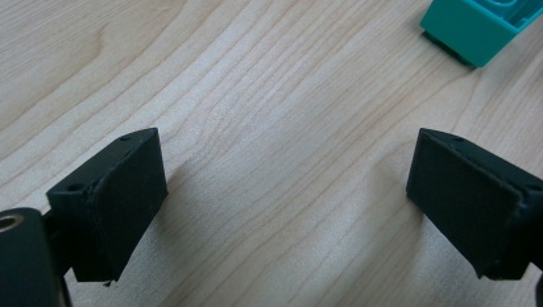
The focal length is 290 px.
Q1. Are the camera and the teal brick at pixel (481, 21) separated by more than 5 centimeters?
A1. yes

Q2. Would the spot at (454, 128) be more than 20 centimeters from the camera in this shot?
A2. no

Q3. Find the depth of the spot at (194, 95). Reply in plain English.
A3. The spot at (194, 95) lies at roughly 11.3 centimeters from the camera.

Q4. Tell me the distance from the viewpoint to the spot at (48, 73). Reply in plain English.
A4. The camera is separated from the spot at (48, 73) by 11.6 centimeters.

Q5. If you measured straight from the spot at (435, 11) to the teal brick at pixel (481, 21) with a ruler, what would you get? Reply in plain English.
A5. The Euclidean distance from the spot at (435, 11) to the teal brick at pixel (481, 21) measures 1.7 centimeters.

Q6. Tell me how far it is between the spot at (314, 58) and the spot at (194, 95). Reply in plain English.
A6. The Euclidean distance from the spot at (314, 58) to the spot at (194, 95) measures 5.2 centimeters.

